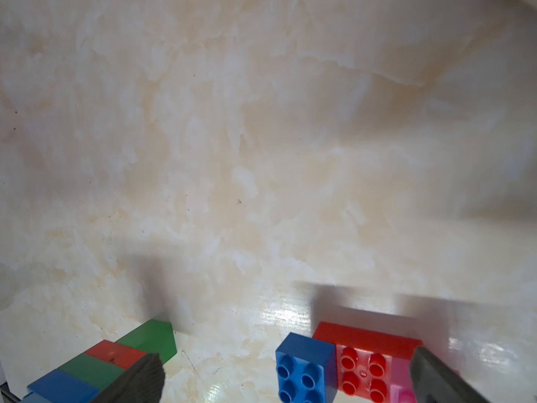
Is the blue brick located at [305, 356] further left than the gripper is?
No.
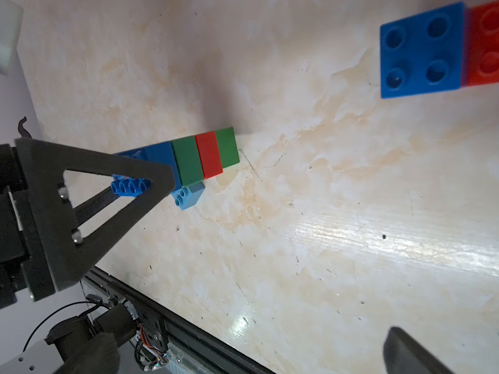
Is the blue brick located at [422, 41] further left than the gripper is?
No.
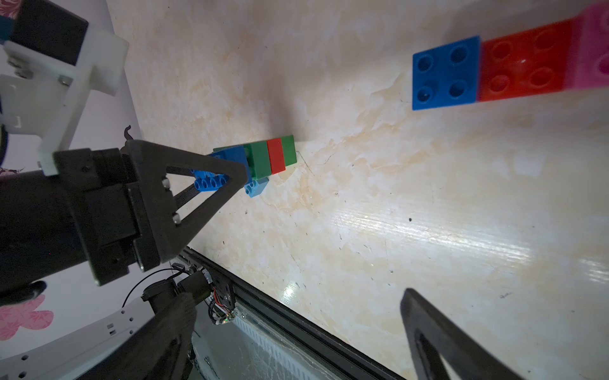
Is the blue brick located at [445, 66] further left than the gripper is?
No.
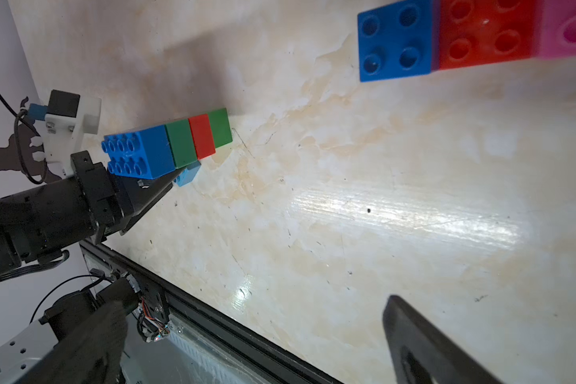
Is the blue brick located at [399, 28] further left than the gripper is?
No.
